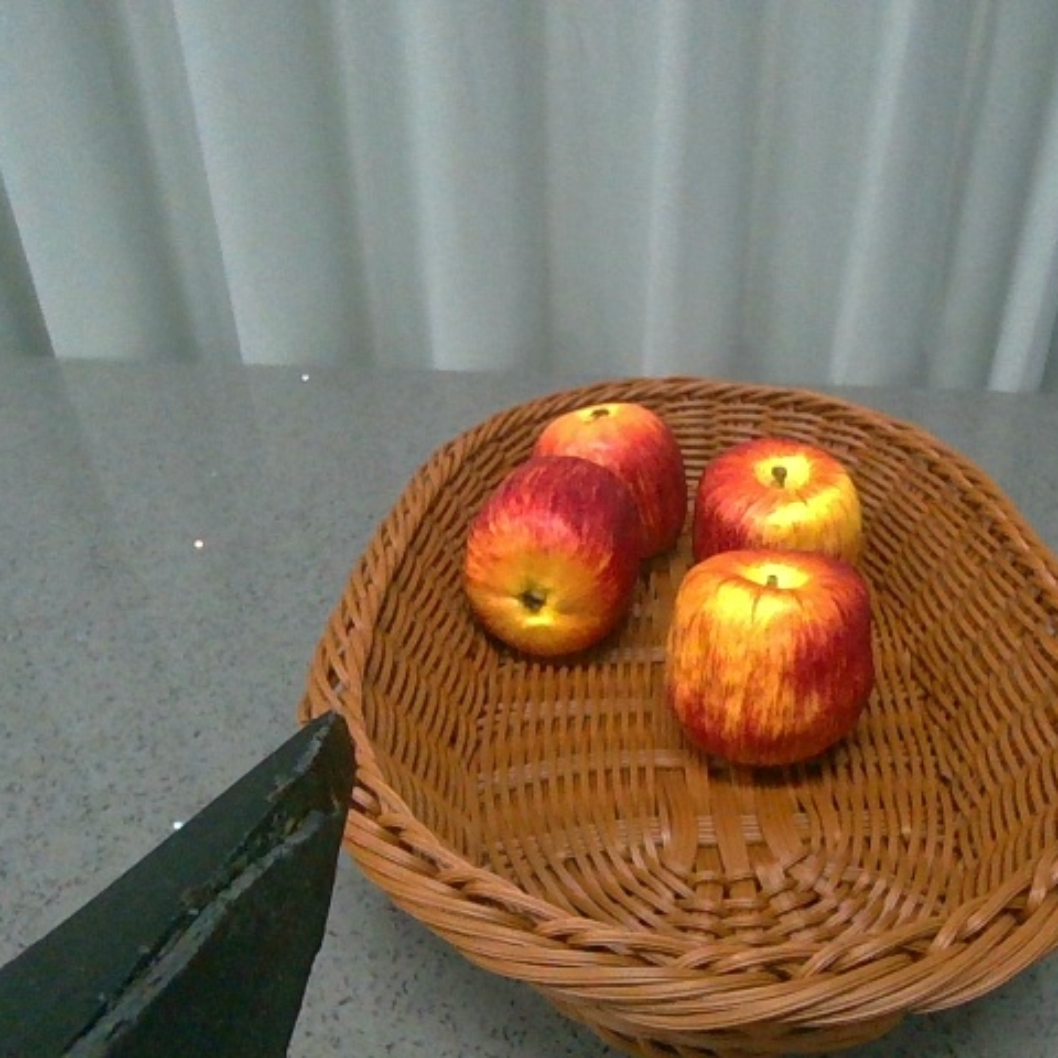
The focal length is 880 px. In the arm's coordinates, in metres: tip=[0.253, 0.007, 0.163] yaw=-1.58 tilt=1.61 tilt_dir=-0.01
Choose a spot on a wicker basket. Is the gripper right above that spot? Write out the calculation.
Wicker basket: at (651, 882)
Where the gripper would land: below the image
Gap right in the image ≈ 0.001 m
Gap up in the image ≈ 0.099 m
Image right, in the arm's axes = (cos(yaw), sin(yaw)) = (cos(-1.58), sin(-1.58)) = (-0.009, -1.000)
Image up, in the arm's axes = (-sin(yaw), cos(yaw)) = (1.000, -0.009)
Move = gap right · image right + gap up · image up = 0.001 · (-0.009, -1.000) + 0.099 · (1.000, -0.009) = (0.099, -0.002) m
New position = tip + move = (0.253, 0.007) + (0.099, -0.002) = (0.352, 0.005) m
Length of the move = √(0.099² + (-0.002)²) = 0.099 m
Lined up (within 0.02 m)? 0.099 ≥ 0.02, so no
